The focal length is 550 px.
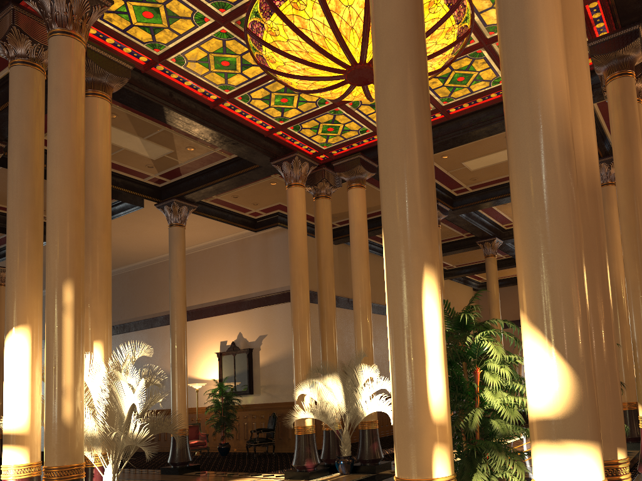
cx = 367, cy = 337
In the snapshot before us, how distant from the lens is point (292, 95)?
861cm

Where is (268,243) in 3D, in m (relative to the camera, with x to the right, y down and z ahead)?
(-2.71, -2.62, 15.27)

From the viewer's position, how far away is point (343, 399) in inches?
392

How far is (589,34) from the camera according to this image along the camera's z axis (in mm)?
7476

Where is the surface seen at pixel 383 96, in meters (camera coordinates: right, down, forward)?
(0.10, -1.50, 3.39)

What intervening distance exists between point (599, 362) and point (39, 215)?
5.96m

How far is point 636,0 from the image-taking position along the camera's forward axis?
6.53m

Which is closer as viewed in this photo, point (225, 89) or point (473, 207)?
point (225, 89)

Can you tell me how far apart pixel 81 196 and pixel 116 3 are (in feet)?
8.53

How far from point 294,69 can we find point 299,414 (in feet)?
17.8

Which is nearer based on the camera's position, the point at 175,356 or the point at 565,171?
the point at 565,171

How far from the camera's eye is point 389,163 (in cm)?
333

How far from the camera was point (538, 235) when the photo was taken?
111 inches

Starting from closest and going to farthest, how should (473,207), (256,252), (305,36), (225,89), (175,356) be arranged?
(305,36) → (225,89) → (175,356) → (473,207) → (256,252)

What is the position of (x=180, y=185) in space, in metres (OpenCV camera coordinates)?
(-3.97, -3.27, 11.68)

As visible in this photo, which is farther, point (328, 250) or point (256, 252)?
point (256, 252)

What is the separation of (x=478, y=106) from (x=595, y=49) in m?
2.37

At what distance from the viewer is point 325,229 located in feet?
35.3

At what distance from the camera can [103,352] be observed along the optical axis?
6.54 meters

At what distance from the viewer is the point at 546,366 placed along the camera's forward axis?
275 cm

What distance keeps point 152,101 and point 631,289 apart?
23.7 feet

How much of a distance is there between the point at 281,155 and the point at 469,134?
3508mm

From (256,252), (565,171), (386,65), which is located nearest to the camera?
(565,171)
